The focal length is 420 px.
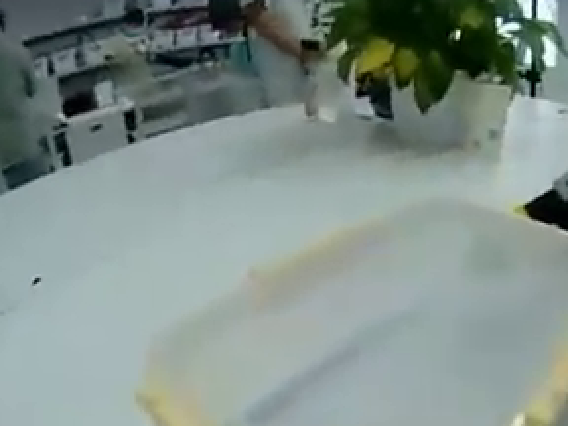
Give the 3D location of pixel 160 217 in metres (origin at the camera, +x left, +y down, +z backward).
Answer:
(0.136, 0.001, -0.449)

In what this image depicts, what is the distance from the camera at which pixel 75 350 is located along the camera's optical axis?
0.245 m

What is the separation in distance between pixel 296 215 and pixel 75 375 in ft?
0.815

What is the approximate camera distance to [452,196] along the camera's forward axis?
42.1cm

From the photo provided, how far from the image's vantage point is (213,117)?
9.496 ft

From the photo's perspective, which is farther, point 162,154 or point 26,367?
point 162,154

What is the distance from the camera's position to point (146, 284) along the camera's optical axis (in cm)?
31.2

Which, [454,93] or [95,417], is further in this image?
[454,93]

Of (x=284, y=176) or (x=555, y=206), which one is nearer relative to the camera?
(x=555, y=206)

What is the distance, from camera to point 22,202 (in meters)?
0.677

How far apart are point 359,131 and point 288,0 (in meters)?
0.814

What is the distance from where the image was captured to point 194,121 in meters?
2.851

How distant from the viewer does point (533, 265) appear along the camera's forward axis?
0.175 metres

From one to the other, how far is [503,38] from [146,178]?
560mm

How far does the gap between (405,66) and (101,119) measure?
2.561m

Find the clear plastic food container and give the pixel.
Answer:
(383,359)

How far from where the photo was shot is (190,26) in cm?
531.7

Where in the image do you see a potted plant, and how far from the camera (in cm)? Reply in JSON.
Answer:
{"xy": [432, 34], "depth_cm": 51.6}

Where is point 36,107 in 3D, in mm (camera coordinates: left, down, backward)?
(1470, -695, -2103)
